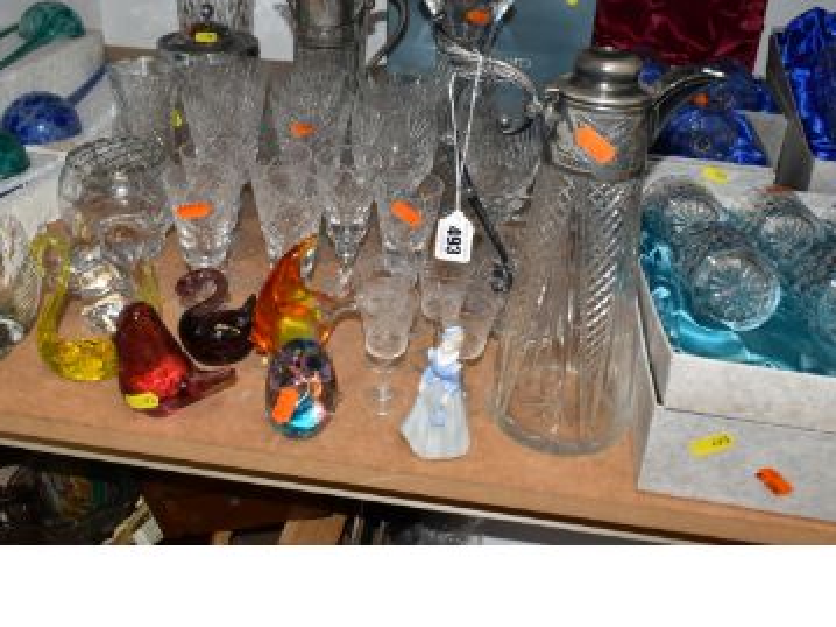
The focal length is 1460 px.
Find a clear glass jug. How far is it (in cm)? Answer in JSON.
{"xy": [581, 259], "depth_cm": 106.2}
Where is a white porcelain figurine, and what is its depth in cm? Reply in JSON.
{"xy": [441, 404], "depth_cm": 102.2}
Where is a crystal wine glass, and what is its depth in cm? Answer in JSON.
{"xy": [385, 325], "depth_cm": 111.1}
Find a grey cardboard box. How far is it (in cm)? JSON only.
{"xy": [534, 8], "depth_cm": 132.8}
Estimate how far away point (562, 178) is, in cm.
103.8
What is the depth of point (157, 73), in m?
1.301
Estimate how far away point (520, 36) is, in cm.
133.8
